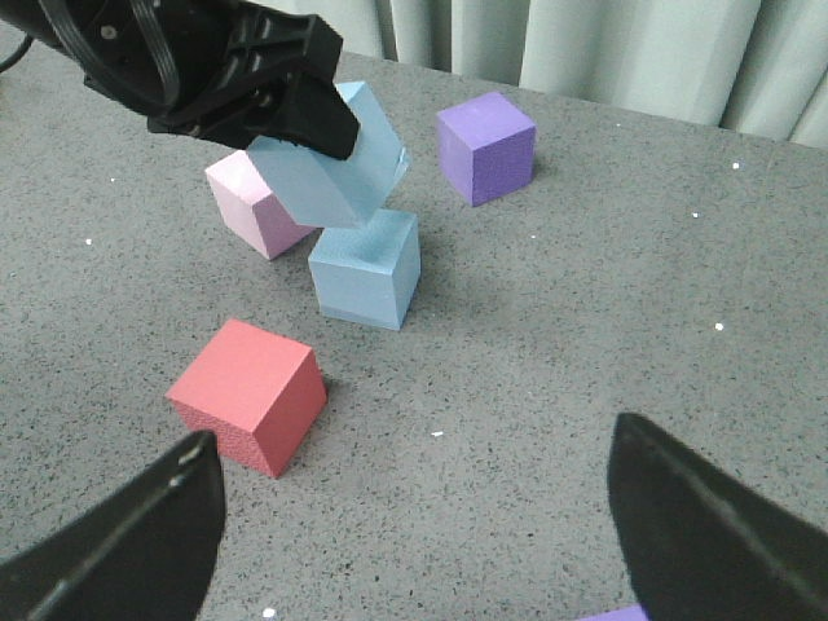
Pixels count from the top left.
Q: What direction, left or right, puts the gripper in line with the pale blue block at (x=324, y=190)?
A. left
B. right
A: A
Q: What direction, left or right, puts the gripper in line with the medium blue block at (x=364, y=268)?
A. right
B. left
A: B
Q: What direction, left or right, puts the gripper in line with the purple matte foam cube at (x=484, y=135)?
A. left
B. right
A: B
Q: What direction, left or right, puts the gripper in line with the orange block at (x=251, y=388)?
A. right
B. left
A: B
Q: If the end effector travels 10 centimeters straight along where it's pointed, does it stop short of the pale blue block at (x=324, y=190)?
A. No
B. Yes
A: B
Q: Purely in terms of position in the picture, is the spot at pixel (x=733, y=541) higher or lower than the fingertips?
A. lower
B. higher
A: A
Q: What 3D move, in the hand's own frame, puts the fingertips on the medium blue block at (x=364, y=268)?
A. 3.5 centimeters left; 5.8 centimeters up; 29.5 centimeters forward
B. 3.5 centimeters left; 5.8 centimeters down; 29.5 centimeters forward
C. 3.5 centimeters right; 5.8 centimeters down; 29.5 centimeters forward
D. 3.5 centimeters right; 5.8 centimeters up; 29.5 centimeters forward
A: B
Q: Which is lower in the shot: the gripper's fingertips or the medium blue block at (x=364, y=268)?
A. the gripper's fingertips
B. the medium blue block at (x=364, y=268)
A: A
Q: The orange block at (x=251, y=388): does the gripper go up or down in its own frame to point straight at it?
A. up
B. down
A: B
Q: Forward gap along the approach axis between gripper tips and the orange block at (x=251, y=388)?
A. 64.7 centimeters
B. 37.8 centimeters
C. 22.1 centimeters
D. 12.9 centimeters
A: C
